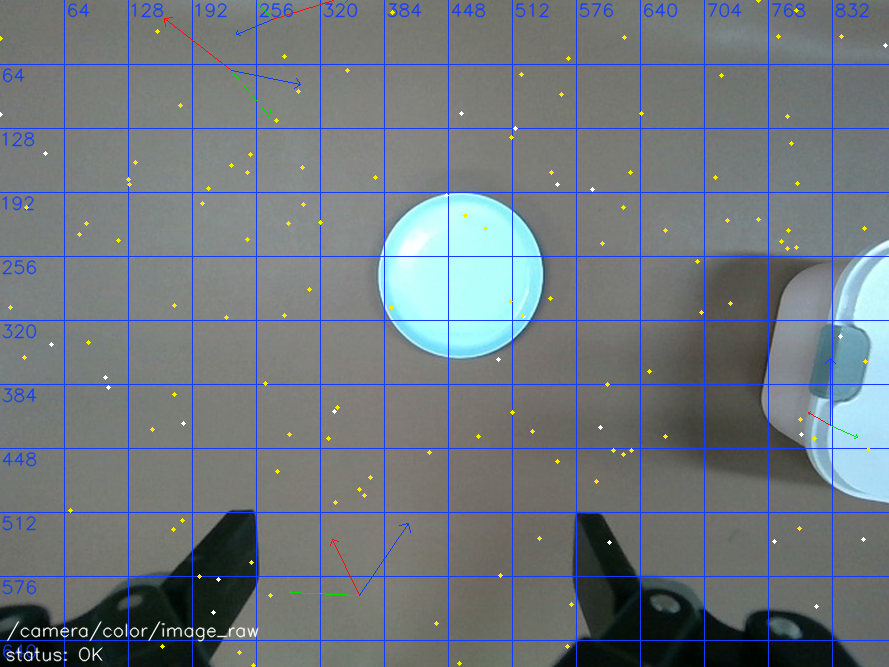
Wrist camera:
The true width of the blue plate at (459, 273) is 19cm.
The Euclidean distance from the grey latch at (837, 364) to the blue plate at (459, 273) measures 37cm.
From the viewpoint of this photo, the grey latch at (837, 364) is 46cm away.
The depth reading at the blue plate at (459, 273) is 62cm.
